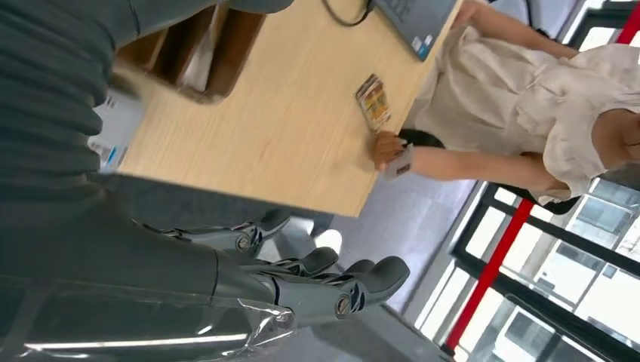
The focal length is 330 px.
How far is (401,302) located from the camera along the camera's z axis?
342.0cm

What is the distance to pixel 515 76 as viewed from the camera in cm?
80.4

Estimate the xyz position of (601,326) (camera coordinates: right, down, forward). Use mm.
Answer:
(2365, 1181, 2698)

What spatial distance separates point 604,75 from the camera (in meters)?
0.746

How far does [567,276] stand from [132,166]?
3.686 meters

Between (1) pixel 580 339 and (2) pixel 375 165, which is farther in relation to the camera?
(1) pixel 580 339

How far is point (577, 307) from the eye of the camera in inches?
111.69

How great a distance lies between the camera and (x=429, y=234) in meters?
3.139

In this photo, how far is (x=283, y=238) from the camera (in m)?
1.581

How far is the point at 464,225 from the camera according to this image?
3493 millimetres

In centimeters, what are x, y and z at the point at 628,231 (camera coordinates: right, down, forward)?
(265.7, 39.3, 276.4)

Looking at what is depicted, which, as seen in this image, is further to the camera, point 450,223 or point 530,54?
point 450,223

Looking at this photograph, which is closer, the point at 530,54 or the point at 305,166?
the point at 305,166

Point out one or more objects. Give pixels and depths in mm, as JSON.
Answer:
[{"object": "card", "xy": [399, 161], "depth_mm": 638}]

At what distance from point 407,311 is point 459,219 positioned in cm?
116.1

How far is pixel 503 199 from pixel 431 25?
3422 millimetres

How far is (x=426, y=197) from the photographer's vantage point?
272.4cm

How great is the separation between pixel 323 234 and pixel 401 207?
83.2 cm
